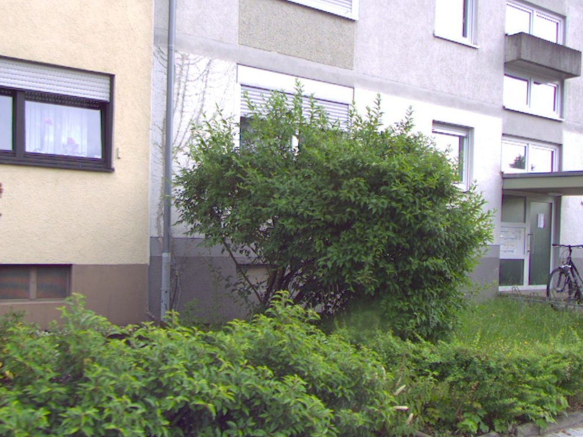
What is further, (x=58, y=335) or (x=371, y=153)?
(x=58, y=335)

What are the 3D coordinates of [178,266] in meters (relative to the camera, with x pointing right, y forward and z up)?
(-1.60, 7.99, -0.65)

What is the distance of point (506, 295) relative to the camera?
37.1 feet

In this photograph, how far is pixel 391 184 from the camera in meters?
5.30

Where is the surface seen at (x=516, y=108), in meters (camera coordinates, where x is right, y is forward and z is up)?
(4.71, 13.10, 2.24)

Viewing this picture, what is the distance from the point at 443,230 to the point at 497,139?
306 inches

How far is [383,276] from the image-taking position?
18.1 feet

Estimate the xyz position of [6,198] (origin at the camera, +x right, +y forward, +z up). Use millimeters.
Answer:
(-3446, 6574, 239)

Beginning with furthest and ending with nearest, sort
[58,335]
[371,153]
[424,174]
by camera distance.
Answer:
[58,335] > [371,153] > [424,174]

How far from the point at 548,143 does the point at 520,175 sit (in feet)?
7.62

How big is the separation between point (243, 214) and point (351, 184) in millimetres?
1195

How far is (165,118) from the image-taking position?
7.78m

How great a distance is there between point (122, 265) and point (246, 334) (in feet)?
8.30

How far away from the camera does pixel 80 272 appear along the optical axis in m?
7.15

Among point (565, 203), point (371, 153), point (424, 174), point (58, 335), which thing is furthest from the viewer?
point (565, 203)

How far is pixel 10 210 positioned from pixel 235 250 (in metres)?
3.21

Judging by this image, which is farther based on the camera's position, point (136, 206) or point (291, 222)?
point (136, 206)

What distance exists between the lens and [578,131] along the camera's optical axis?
575 inches

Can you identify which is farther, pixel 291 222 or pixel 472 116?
pixel 472 116

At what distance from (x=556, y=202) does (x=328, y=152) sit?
10.3m

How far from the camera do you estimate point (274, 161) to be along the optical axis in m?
6.11

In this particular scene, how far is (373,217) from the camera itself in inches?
212

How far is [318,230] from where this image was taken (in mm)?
5451
